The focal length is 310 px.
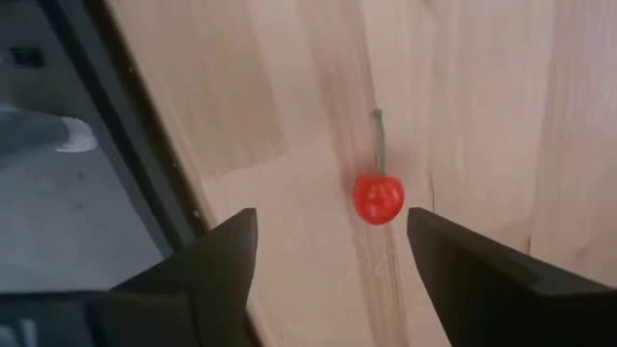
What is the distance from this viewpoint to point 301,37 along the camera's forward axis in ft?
0.443

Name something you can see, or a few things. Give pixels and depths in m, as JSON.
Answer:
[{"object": "small red cherry", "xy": [379, 199], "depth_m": 0.156}]

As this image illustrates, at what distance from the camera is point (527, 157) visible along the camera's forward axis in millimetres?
180

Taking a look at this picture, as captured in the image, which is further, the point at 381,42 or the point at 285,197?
the point at 285,197

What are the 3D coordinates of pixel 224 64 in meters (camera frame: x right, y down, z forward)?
(-0.036, -0.047, 0.135)

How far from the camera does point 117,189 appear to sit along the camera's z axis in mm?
665

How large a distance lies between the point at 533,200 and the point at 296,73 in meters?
0.168

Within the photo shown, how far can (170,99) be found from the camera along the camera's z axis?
13.7cm

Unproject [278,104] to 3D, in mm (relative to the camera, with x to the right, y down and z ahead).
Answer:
(-14, -31, 145)

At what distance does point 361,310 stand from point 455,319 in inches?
5.59

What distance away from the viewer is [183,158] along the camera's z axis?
0.489ft

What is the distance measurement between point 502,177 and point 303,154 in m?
0.121

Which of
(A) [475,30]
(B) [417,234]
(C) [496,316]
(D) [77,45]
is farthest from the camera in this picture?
(A) [475,30]

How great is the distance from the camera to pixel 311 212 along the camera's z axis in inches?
6.78

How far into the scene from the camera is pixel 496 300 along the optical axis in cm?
6.5

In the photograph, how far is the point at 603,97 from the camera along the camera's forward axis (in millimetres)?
171

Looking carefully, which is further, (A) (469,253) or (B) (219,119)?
(B) (219,119)

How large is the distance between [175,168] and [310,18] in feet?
0.303
